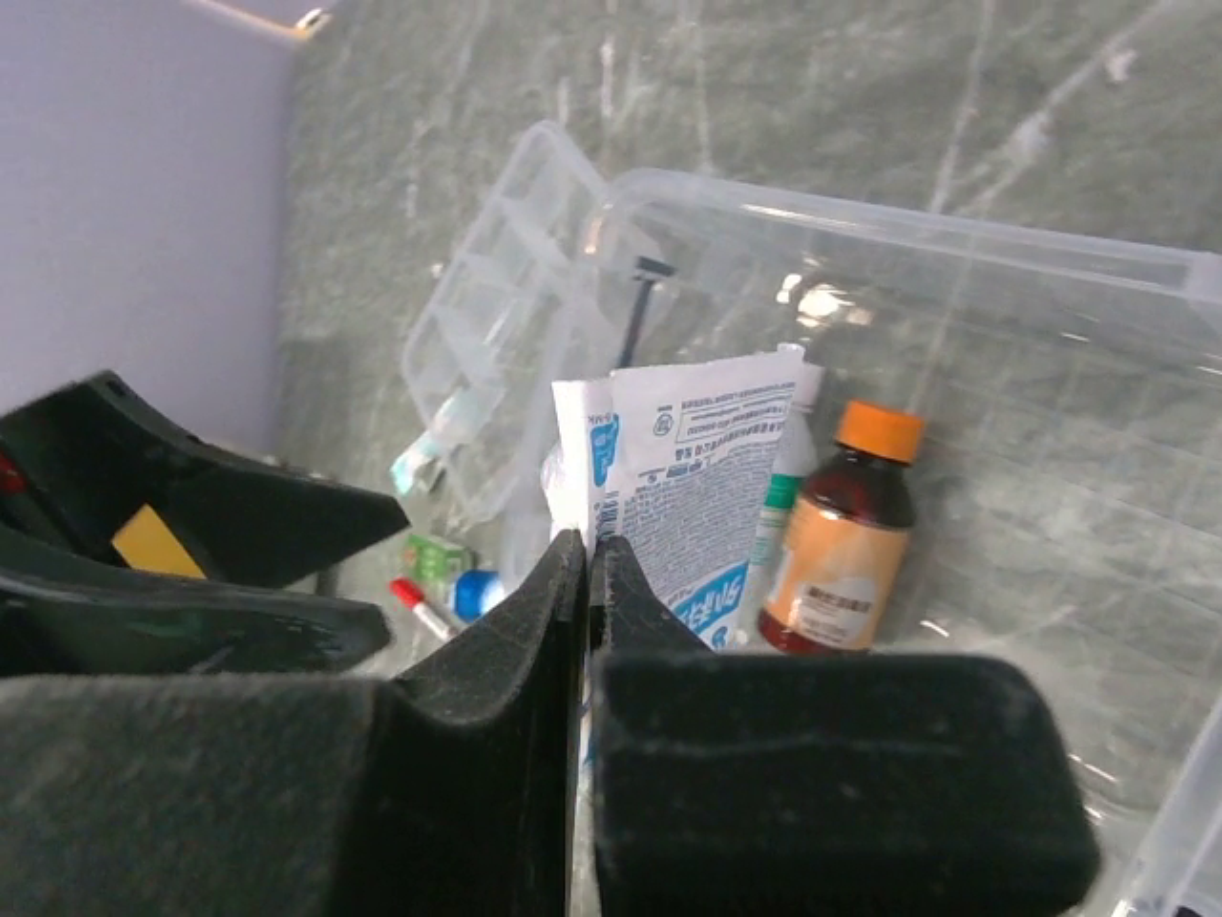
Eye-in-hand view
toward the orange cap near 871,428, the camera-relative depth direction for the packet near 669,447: farther
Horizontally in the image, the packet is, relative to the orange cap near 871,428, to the left.
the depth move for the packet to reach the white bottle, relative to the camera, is farther
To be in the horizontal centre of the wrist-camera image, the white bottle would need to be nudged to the left.
